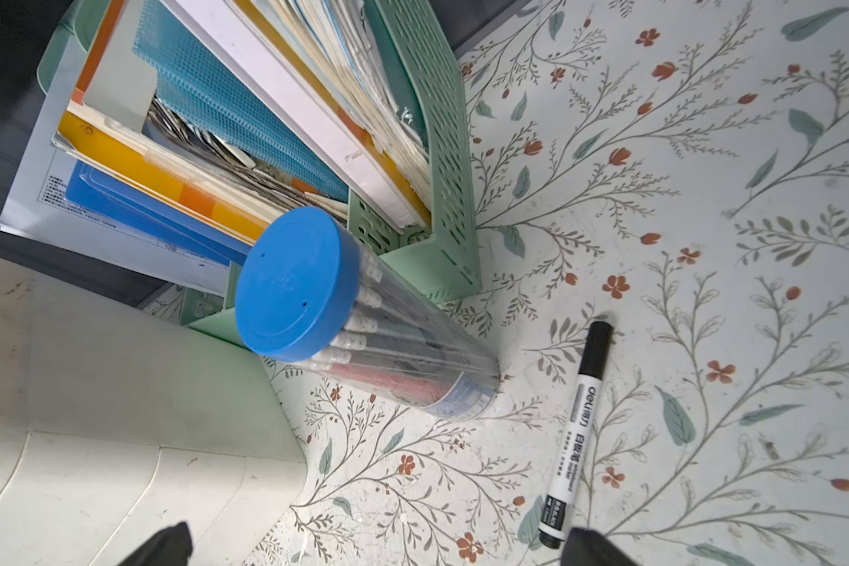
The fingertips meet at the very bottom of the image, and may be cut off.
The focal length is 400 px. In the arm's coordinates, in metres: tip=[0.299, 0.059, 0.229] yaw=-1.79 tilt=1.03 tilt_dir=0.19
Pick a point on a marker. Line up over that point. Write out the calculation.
Marker: at (577, 430)
Where the gripper would land: (569, 537)
Gap right in the image ≈ 0.019 m
Gap up in the image ≈ 0.060 m
Image right, in the arm's axes = (cos(yaw), sin(yaw)) = (cos(-1.79), sin(-1.79)) = (-0.217, -0.976)
Image up, in the arm's axes = (-sin(yaw), cos(yaw)) = (0.976, -0.217)
Move = gap right × image right + gap up × image up = 0.019 × (-0.217, -0.976) + 0.060 × (0.976, -0.217) = (0.054, -0.032) m
New position = tip + move = (0.299, 0.059) + (0.054, -0.032) = (0.353, 0.027) m
Length of the move = √(0.054² + (-0.032)²) = 0.063 m
Lined up before the move (within 0.02 m)? 0.063 ≥ 0.02, so no
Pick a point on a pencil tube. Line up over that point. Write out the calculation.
Pencil tube: at (299, 285)
Where the gripper would land: (569, 537)
Gap right in the image ≈ -0.052 m
Gap up in the image ≈ 0.092 m
Image right, in the arm's axes = (cos(yaw), sin(yaw)) = (cos(-1.79), sin(-1.79)) = (-0.217, -0.976)
Image up, in the arm's axes = (-sin(yaw), cos(yaw)) = (0.976, -0.217)
Move = gap right × image right + gap up × image up = -0.052 × (-0.217, -0.976) + 0.092 × (0.976, -0.217) = (0.101, 0.031) m
New position = tip + move = (0.299, 0.059) + (0.101, 0.031) = (0.400, 0.090) m
Length of the move = √(0.101² + 0.031²) = 0.106 m
Lined up before the move (within 0.02 m)? 0.106 ≥ 0.02, so no
